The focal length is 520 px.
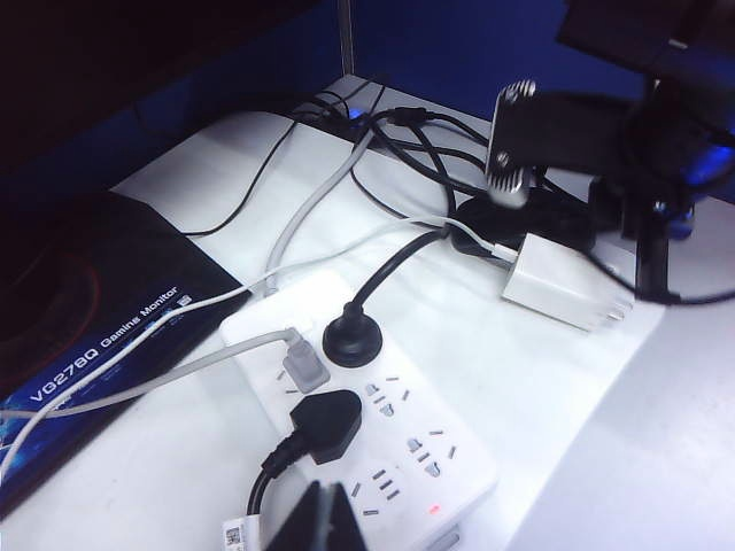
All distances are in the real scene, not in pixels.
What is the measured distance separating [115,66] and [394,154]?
26.4 centimetres

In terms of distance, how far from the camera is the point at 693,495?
1.138 ft

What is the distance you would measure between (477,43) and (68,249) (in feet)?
1.577

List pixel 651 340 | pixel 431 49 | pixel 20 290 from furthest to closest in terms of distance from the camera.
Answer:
pixel 431 49, pixel 651 340, pixel 20 290

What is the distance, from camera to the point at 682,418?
0.383 metres

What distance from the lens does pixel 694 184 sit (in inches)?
10.76

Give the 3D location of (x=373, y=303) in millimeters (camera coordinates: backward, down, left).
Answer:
(-396, 20, 3)

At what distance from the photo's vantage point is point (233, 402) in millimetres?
348

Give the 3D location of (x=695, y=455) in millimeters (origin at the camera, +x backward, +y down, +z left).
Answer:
(-365, 125, -222)

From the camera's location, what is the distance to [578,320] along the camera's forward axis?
36.4 centimetres

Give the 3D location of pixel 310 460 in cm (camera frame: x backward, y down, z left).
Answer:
(-28.9, 10.2, 3.7)

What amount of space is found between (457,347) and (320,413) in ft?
0.401

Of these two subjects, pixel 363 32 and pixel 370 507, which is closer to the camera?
pixel 370 507

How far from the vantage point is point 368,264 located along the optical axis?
42.3 centimetres

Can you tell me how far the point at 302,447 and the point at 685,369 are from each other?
1.019 ft

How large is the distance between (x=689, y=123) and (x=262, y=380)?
10.53 inches

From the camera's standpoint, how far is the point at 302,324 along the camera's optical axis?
34.9cm

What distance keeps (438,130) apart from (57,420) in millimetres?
497

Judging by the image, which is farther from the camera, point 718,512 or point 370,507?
point 718,512

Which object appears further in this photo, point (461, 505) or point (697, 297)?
point (697, 297)

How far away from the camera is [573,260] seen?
1.174 feet

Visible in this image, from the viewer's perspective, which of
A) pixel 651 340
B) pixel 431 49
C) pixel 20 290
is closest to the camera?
pixel 20 290

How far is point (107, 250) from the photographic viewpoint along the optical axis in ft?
1.392
